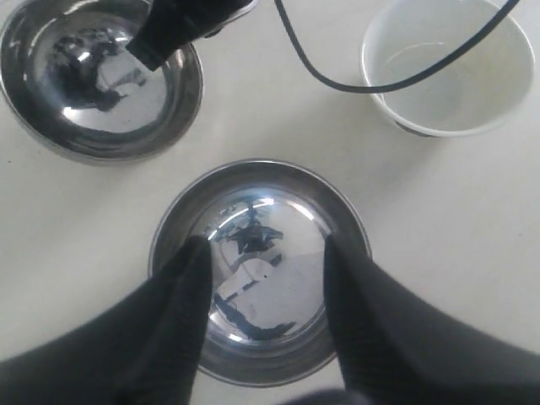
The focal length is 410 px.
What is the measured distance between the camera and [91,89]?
0.34m

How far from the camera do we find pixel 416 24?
13.83 inches

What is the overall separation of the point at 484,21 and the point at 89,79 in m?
0.32

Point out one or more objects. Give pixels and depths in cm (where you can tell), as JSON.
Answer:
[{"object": "white bowl", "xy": [447, 68], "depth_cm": 37.2}, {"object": "wider steel bowl", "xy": [262, 279], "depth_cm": 24.4}, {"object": "black cable", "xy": [337, 85]}, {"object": "smaller steel bowl", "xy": [94, 84], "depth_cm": 33.9}]

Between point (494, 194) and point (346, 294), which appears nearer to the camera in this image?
point (346, 294)

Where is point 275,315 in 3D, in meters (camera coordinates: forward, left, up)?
(0.242, -0.004, -0.076)

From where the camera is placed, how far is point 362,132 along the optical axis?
0.36 meters

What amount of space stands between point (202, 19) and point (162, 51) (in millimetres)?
36

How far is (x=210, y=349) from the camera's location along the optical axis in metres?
0.24

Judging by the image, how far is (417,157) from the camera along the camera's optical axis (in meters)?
0.35

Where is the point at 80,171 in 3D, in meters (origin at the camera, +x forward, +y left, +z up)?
(0.366, 0.164, 0.011)

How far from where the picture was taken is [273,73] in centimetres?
39.0

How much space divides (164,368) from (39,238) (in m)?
0.31

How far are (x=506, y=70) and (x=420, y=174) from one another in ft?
0.34

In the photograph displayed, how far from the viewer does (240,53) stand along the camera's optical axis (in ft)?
1.31

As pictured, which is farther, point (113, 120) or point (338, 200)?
point (113, 120)

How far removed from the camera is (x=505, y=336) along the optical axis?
0.987ft

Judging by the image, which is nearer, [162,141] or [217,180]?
[217,180]
